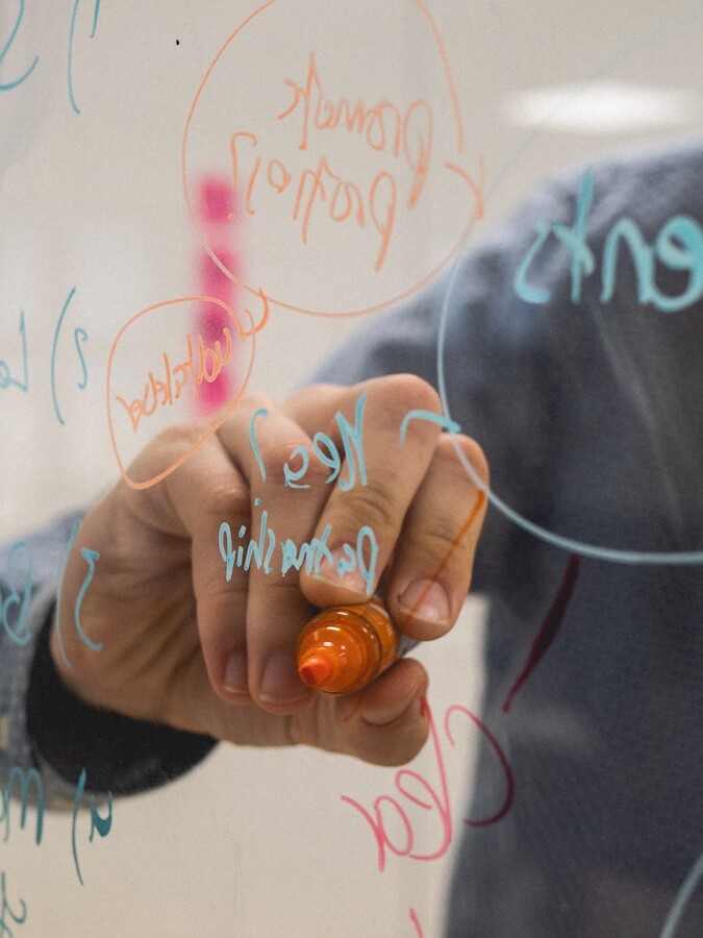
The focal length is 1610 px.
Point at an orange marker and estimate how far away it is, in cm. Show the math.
Location: (347, 647)
Opposite edges: (298, 672), (392, 623)
Apparent size = √((392 - 298)² + (672 - 623)²) = 106 px
Actual size ≈ 2.3 cm
Depth = focal length × actual size / apparent size = 1610 × 2.3 / 106 = 34.9 cm
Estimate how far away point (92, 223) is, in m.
0.43
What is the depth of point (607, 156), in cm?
32.1
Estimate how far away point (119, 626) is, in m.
0.43
